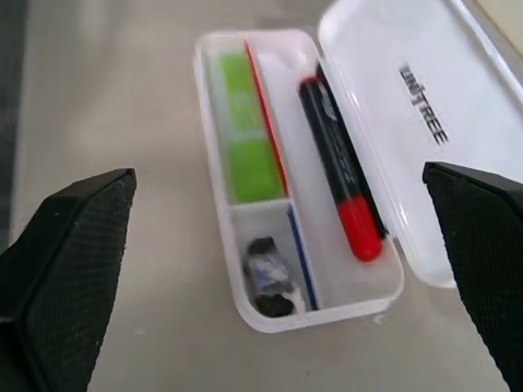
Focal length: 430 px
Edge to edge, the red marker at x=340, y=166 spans 16 mm.
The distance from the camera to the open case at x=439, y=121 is 232 mm.
